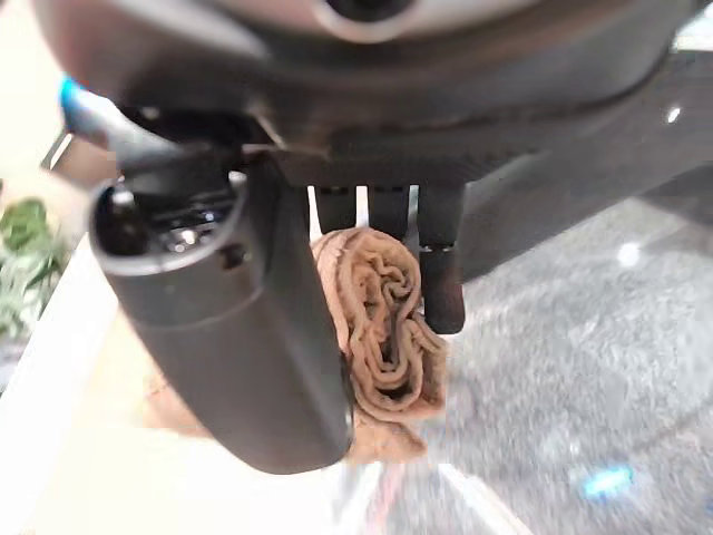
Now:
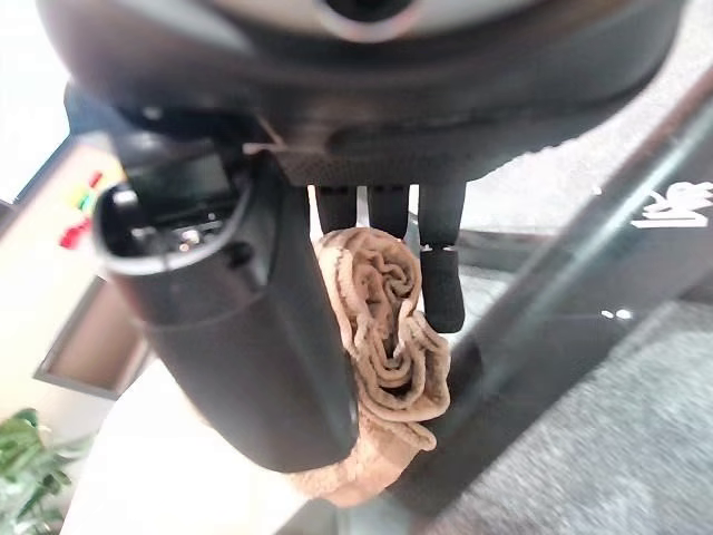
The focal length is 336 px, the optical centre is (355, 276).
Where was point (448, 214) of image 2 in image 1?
on the gripper
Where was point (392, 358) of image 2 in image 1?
moved
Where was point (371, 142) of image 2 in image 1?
on the gripper
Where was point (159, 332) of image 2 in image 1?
on the gripper
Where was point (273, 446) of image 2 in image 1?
on the gripper
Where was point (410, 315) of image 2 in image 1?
moved
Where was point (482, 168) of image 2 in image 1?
on the gripper
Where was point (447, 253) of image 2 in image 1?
on the gripper
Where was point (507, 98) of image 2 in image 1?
on the gripper
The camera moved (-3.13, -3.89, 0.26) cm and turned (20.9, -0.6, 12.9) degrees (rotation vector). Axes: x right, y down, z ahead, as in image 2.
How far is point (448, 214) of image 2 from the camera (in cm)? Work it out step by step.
Same point in image 1: it moves with the camera, so can't triangulate
Depth ~ 12.4 cm
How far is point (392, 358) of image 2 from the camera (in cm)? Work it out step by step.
Same point in image 1: it moved, so can't triangulate
Depth ~ 10.5 cm
